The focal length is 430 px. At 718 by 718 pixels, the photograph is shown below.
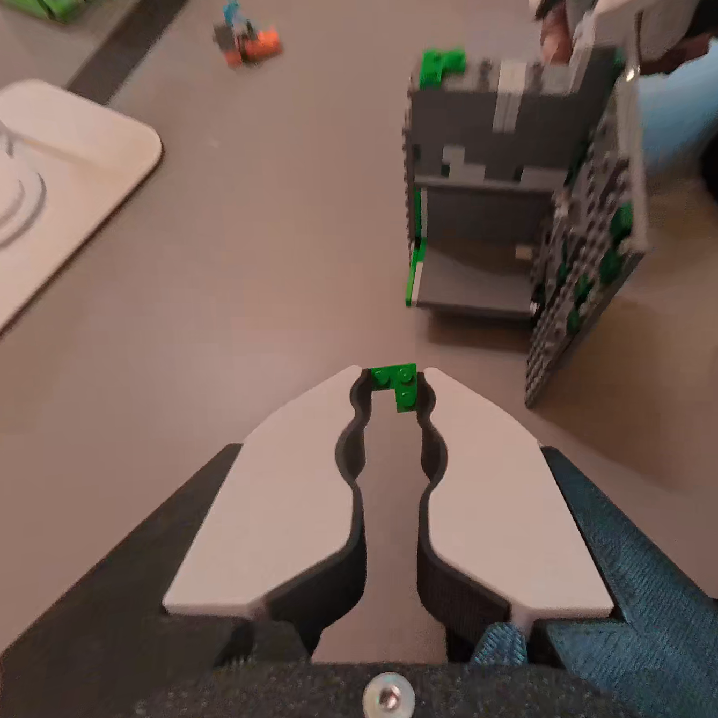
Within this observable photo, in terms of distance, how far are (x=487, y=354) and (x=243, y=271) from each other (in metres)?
0.17

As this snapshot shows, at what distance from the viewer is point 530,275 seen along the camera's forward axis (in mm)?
222

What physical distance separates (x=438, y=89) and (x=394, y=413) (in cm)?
14.7

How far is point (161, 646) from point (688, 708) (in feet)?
0.22

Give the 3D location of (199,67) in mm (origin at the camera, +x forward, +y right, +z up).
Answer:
(389, -124, 229)

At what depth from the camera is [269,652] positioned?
0.177 ft

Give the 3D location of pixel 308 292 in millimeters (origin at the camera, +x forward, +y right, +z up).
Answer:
(280, -30, 39)

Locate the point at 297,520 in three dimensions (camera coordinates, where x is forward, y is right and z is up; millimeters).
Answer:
(74, -11, -29)

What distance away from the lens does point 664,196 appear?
0.894ft

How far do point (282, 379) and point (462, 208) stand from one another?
0.14 metres

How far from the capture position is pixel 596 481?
0.672 ft

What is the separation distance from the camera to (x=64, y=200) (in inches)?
13.32

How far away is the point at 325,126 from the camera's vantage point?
1.119 ft

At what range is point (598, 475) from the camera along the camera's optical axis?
20.6 centimetres

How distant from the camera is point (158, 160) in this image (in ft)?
1.15

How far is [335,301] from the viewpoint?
27.5 cm
